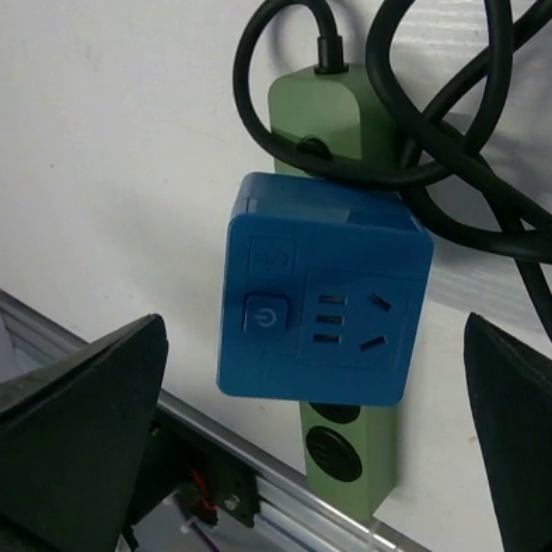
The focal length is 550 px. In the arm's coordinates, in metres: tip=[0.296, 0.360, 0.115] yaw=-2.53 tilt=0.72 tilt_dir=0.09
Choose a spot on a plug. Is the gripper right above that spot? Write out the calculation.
Plug: at (321, 283)
Going straight down, the gripper lands at: (346, 302)
Gap right in the image ~ -0.006 m
Gap up in the image ~ 0.005 m
Image right, in the arm's axes = (cos(yaw), sin(yaw)) = (cos(-2.53), sin(-2.53)) = (-0.819, -0.574)
Image up, in the arm's axes = (-sin(yaw), cos(yaw)) = (0.574, -0.819)
Move = gap right * image right + gap up * image up = -0.006 * (-0.819, -0.574) + 0.005 * (0.574, -0.819) = (0.008, -0.001) m
Goal = tip + move = (0.296, 0.360) + (0.008, -0.001) = (0.304, 0.359) m
Distance to move = sqrt(0.008**2 + (-0.001)**2) = 0.008 m
Lined up (within 0.02 m)? 0.008 < 0.02, so yes
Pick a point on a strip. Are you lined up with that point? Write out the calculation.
Strip: at (346, 456)
Going straight down, the gripper lands at: (346, 302)
Gap right in the image ~ -0.038 m
Gap up in the image ~ -0.149 m
Image right, in the arm's axes = (cos(yaw), sin(yaw)) = (cos(-2.53), sin(-2.53)) = (-0.819, -0.574)
Image up, in the arm's axes = (-sin(yaw), cos(yaw)) = (0.574, -0.819)
Move = gap right * image right + gap up * image up = -0.038 * (-0.819, -0.574) + (-0.149) * (0.574, -0.819) = (-0.054, 0.144) m
Goal = tip + move = (0.296, 0.360) + (-0.054, 0.144) = (0.242, 0.504) m
Distance to move = sqrt((-0.054)**2 + 0.144**2) = 0.154 m
Lined up (within 0.02 m)? 0.154 >= 0.02, so no
